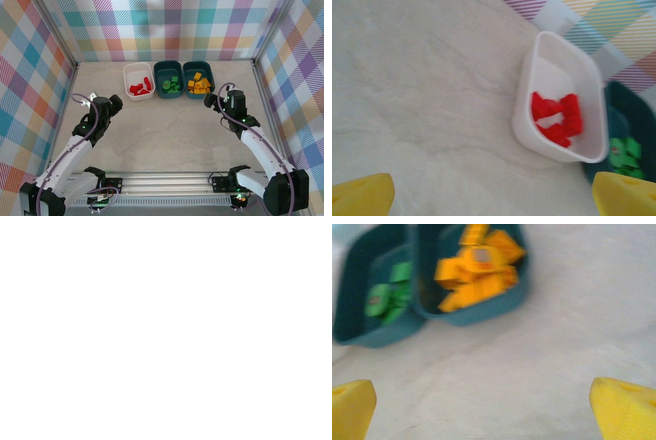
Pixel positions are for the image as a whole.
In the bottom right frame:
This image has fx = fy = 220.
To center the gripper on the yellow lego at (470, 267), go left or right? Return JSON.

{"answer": "left"}

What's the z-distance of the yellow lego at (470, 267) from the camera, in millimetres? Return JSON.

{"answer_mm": 286}

